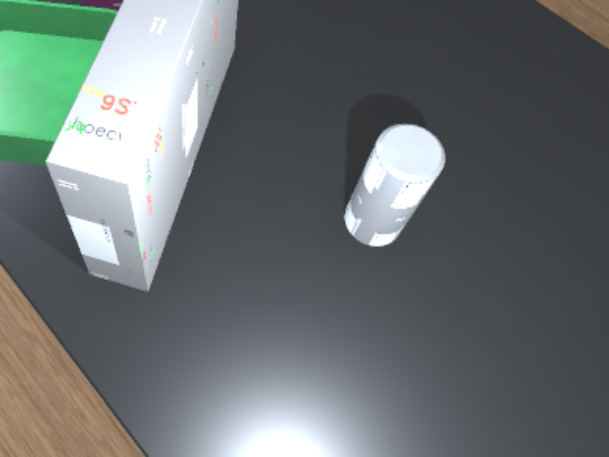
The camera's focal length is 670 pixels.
Question: How far away from the viewer does the box seen at (x=153, y=88) sit (millimeters)? Answer in a sentence.
Answer: The box seen at (x=153, y=88) sits 432mm from the camera.

Question: How far away from the viewer does the bin seen at (x=13, y=76) sit (millimeters)? Answer in a sentence.
Answer: The bin seen at (x=13, y=76) sits 656mm from the camera.

Question: How far away from the viewer does the surface at (x=99, y=14) sit (millimeters)? Answer in a sentence.
Answer: The surface at (x=99, y=14) sits 652mm from the camera.

Question: How far away from the viewer does the can seen at (x=393, y=182) sit (millimeters)? Answer in a sentence.
Answer: The can seen at (x=393, y=182) sits 531mm from the camera.

Question: How far away from the viewer does the surface at (x=47, y=10) sit (millimeters)? Answer in a sentence.
Answer: The surface at (x=47, y=10) sits 647mm from the camera.

Question: How far away from the viewer does the surface at (x=586, y=410) sit (millimeters)? Answer in a sentence.
Answer: The surface at (x=586, y=410) sits 611mm from the camera.

